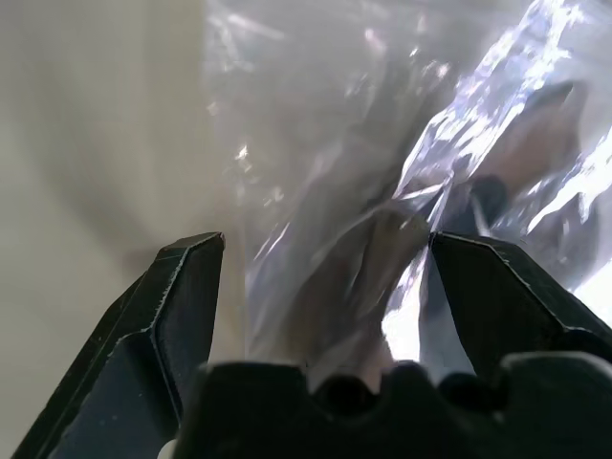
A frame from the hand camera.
closer one? the spot at pixel [507, 243] / the spot at pixel [389, 239]
=> spot at pixel [507, 243]
Say the depth of the spot at pixel [421, 229]. (Unit: centimetres)
=> 10.1
From this vantage point, how far off is the spot at pixel [114, 193], in centimetres?
=> 9.9
The spot at pixel [542, 227] to the spot at pixel [353, 265], how far, in centimetres?
=> 6.0
